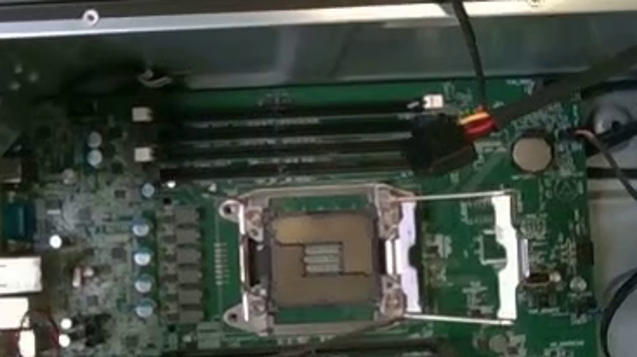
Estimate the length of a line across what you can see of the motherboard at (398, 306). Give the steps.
Real span ≈ 28.7 cm
Edges: (41, 315), (594, 302)
Span in the image = √((594 − 41)² + (315 − 302)²) = 553 px
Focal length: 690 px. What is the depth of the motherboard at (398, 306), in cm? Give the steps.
Distance = focal length × real span / span in the image = 690 × 28.7 / 553 = 35.8 cm
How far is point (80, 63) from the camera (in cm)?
29.0
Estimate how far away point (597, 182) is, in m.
0.37
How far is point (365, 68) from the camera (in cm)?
33.3
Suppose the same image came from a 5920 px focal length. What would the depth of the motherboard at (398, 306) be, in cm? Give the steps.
Distance = focal length × real span / span in the image = 5920 × 28.7 / 553 = 307.2 cm
